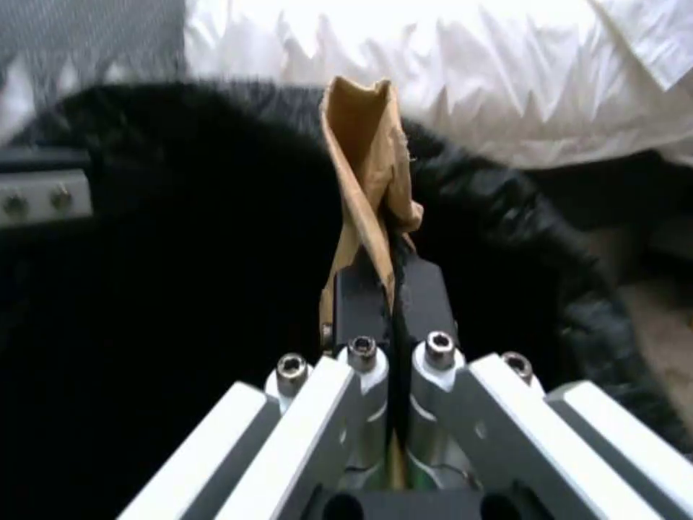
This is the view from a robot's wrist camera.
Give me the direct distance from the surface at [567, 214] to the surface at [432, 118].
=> I'd say 42.8 centimeters.
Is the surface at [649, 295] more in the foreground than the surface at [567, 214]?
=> No.
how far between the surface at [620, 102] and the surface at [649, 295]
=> Around 56.2 centimeters, point to point.
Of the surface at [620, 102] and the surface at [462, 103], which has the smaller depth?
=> Should be the surface at [462, 103].
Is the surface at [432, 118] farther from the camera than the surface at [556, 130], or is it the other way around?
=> Probably the surface at [556, 130].
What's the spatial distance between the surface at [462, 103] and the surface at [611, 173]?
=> About 46.4 centimeters, straight-line.
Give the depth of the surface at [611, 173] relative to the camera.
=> Estimated at 78.0 centimeters.
